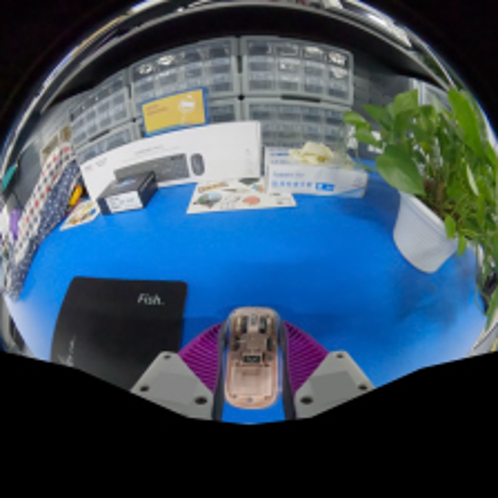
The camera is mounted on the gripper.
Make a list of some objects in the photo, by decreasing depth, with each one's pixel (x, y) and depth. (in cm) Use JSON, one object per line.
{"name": "clear plastic drawer cabinet", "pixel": [285, 123], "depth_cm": 40.6}
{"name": "sticker sheet", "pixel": [243, 194], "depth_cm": 39.5}
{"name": "white keyboard box", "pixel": [221, 150], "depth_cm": 39.3}
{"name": "clear plastic drawer cabinet", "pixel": [130, 132], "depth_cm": 38.4}
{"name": "clear plastic drawer cabinet", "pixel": [230, 110], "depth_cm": 37.5}
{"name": "small black box", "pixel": [132, 192], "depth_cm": 35.7}
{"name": "yellow box", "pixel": [181, 110], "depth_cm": 31.7}
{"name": "black mouse pad", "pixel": [112, 330], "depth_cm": 18.9}

